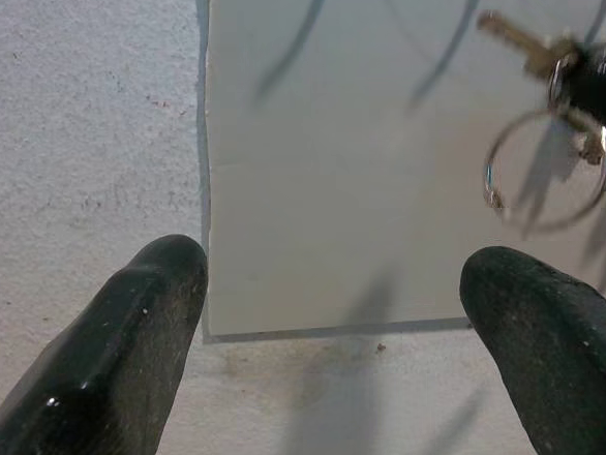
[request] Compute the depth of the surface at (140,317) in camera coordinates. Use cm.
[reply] 6.6 centimeters
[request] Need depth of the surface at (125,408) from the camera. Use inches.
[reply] 2.4 inches
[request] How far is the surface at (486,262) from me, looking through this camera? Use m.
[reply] 0.092 meters
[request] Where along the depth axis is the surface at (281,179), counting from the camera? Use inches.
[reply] 7.2 inches
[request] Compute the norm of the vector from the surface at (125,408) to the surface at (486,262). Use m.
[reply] 0.075 meters
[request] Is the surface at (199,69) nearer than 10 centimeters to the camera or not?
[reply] no
